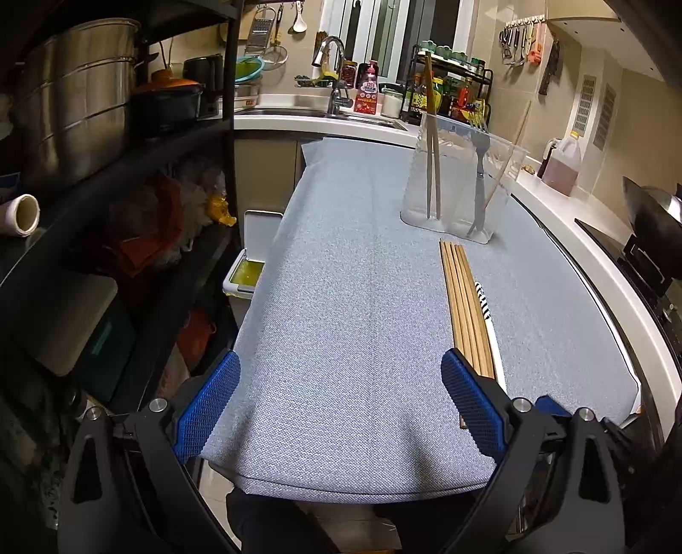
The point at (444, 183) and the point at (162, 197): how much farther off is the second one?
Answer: 8.5 in.
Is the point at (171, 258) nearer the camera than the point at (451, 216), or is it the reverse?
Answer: The point at (451, 216).
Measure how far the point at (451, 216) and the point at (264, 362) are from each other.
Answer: 11.8 in.
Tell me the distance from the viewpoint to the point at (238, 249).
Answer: 37.6 in.
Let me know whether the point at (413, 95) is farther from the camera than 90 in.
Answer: No.
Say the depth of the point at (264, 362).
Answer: 6.6 in.
